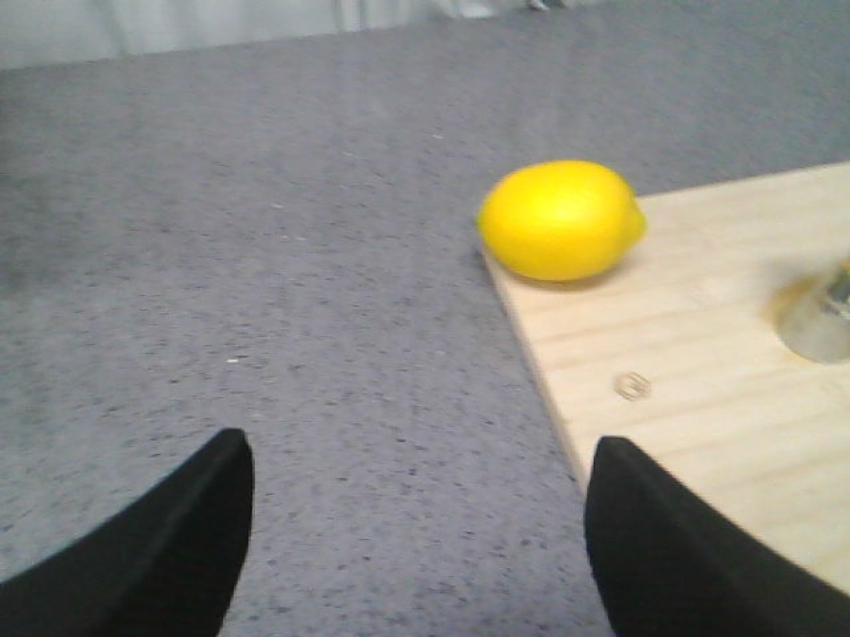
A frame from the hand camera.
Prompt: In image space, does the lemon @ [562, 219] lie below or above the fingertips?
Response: above

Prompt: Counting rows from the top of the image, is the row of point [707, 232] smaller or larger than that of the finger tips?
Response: smaller

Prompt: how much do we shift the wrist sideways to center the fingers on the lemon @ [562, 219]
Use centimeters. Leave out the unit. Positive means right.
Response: 7.3

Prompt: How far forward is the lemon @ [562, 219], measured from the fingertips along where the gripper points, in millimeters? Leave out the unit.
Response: 226

